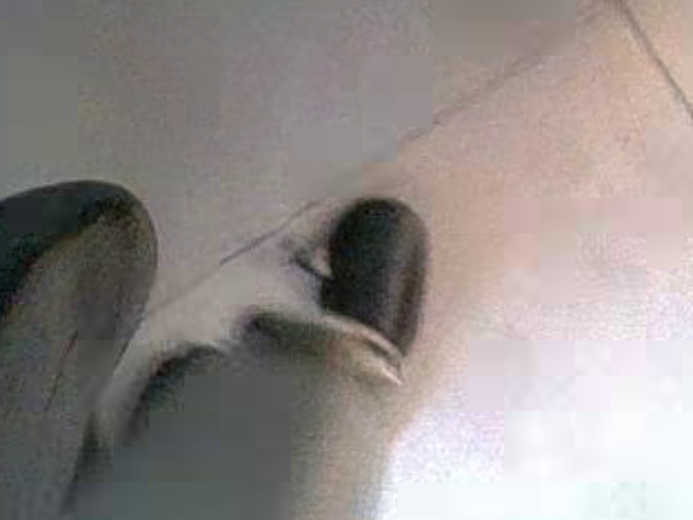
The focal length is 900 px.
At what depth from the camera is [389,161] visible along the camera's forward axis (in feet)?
1.95

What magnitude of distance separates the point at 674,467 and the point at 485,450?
4.87 inches

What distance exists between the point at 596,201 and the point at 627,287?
0.199 feet

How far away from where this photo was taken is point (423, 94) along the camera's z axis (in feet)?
1.92

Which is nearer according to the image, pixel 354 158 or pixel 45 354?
pixel 45 354

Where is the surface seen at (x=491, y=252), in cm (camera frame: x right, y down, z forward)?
(9.8, -0.6, 60.4)

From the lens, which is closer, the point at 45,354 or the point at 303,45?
the point at 45,354

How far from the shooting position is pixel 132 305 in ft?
0.34

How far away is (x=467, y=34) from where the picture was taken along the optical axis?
0.57 metres

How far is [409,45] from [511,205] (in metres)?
0.13

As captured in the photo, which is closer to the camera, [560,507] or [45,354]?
[45,354]

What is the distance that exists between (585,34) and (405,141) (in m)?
0.14

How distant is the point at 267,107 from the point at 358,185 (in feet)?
0.26

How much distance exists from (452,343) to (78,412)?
53.4cm

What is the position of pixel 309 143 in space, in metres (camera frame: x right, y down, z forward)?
(-0.024, -0.077, 0.588)

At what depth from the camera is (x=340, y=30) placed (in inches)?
22.56

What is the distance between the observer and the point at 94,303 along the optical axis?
0.294 ft

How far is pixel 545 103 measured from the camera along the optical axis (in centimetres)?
58.0

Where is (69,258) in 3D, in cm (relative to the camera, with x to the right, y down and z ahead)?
(-2.5, 0.0, 8.0)

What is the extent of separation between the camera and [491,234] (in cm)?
60.2

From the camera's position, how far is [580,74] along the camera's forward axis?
572 mm
